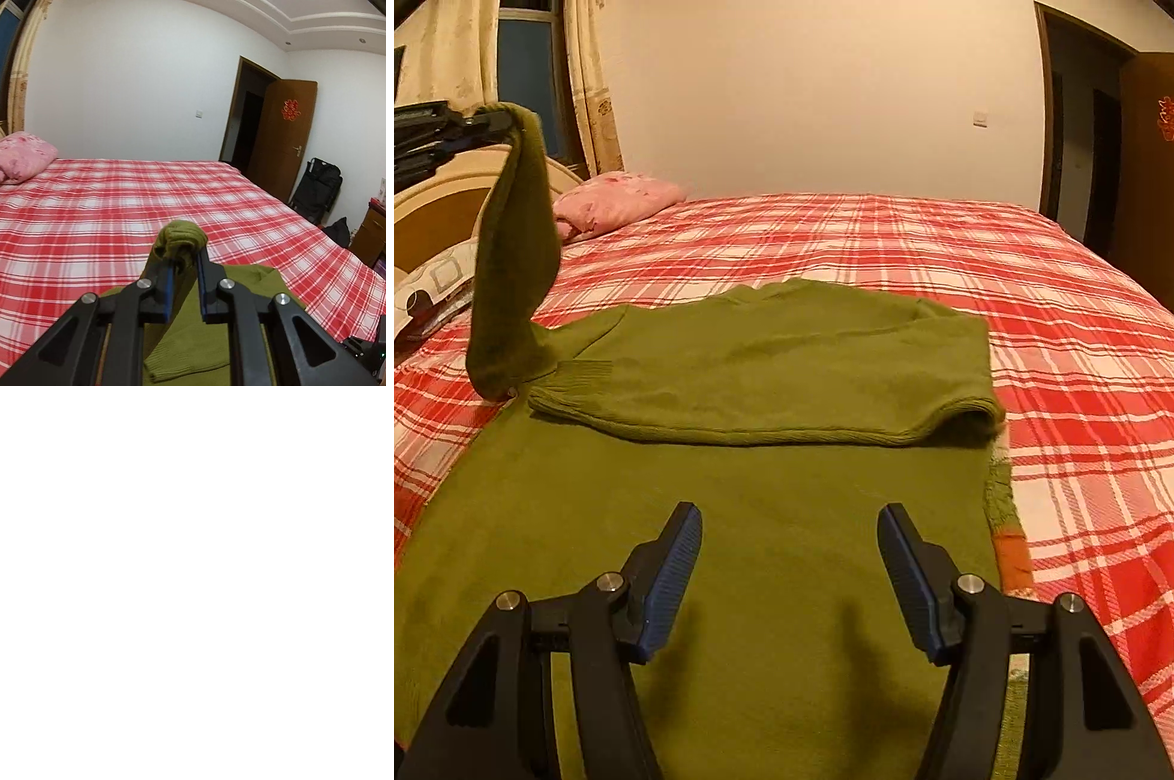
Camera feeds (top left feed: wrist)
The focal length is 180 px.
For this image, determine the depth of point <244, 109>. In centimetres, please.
399.5 cm
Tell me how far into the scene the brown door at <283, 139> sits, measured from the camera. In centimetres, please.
239.6 cm
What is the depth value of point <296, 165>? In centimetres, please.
224.1 cm
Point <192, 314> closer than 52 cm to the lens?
yes
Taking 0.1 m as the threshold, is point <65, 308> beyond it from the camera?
yes
